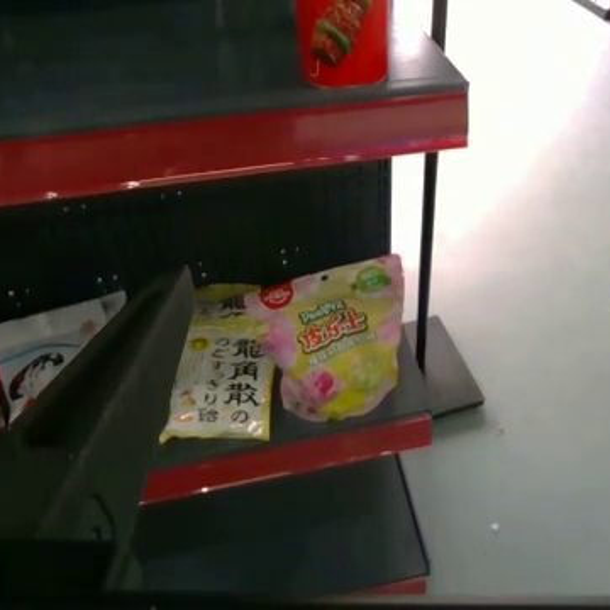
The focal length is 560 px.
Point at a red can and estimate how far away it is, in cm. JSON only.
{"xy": [339, 68], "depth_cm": 39.1}
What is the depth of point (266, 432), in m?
0.677
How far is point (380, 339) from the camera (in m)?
0.652
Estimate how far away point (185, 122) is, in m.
0.373
